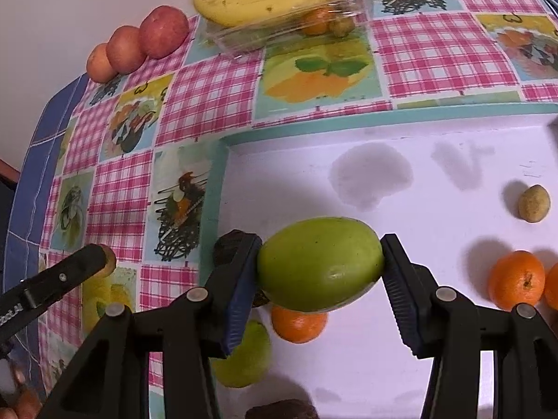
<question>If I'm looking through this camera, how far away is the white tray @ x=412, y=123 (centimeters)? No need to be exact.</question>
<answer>19</answer>
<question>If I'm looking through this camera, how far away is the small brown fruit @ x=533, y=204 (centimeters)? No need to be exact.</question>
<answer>15</answer>
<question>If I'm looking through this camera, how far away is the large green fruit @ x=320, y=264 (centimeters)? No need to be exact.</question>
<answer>10</answer>
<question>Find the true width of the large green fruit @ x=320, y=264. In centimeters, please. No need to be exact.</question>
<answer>5</answer>
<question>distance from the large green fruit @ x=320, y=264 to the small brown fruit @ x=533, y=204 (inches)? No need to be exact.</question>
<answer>6</answer>
